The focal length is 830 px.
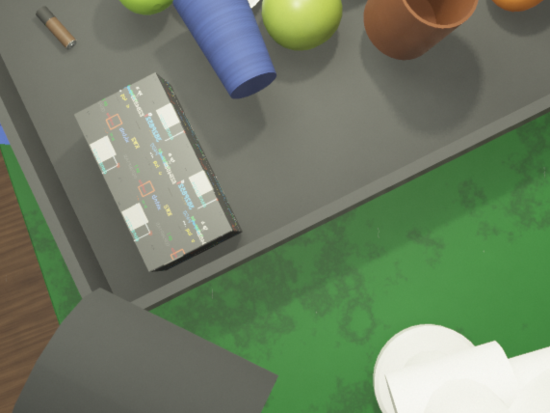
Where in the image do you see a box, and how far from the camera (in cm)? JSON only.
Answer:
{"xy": [158, 173], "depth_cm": 80.5}

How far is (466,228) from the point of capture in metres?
0.850

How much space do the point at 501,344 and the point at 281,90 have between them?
348 mm

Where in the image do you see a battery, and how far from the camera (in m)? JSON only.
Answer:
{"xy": [56, 27], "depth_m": 0.877}

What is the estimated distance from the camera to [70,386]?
0.295 m

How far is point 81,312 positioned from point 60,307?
1.913ft

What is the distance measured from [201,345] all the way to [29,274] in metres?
1.256

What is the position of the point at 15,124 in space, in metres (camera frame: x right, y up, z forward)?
(-0.253, 0.080, 0.819)

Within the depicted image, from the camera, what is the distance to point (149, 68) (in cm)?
88.2

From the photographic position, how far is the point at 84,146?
2.885 feet

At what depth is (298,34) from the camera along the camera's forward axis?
80.7 centimetres

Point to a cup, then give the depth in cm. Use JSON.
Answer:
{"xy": [226, 31], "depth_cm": 78.3}

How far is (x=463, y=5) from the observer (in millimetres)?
776

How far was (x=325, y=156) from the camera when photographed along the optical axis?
86.2 centimetres

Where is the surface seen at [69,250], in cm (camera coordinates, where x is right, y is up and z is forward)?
(-19.6, -4.2, 79.8)

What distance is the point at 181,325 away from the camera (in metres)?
0.861

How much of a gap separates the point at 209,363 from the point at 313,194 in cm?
55.7
